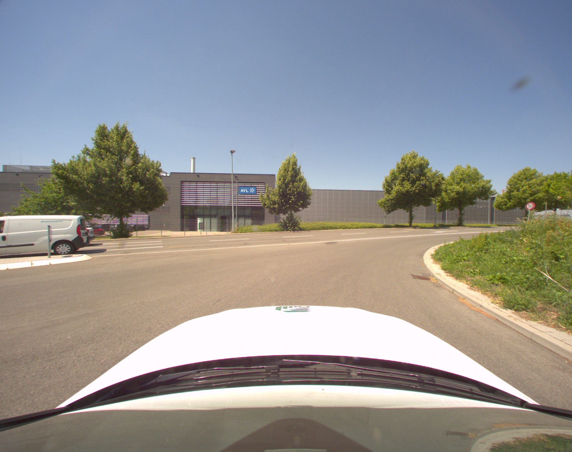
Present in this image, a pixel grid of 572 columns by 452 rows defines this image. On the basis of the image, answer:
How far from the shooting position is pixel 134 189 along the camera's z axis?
55.2 feet

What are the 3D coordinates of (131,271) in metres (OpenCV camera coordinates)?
(-5.03, 1.46, 6.80)

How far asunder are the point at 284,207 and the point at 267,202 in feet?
6.17

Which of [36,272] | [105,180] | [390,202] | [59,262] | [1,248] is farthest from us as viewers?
[390,202]

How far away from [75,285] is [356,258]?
9.03 m

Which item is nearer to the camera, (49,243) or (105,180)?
(49,243)

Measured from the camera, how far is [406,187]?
2706cm

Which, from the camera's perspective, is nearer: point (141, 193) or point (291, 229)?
point (141, 193)

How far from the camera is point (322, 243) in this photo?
46.5 ft

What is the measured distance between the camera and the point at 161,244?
47.0 feet

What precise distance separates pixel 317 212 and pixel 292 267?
38.1m

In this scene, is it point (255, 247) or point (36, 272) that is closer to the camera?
point (36, 272)

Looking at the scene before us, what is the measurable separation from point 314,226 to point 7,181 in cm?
6427

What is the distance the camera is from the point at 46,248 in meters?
9.52

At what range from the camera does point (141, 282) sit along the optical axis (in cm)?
557

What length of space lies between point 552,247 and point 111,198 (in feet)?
81.5

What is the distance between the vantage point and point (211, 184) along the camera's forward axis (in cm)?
4452

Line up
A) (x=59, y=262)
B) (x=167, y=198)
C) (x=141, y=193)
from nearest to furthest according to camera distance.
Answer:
1. (x=59, y=262)
2. (x=141, y=193)
3. (x=167, y=198)

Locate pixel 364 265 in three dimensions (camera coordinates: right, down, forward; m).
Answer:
(2.73, 1.46, 7.81)

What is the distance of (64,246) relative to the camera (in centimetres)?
981

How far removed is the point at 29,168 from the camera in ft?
186

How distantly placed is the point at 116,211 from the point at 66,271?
54.7 feet

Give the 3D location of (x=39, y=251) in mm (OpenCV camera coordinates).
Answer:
(-11026, 1151, 9430)
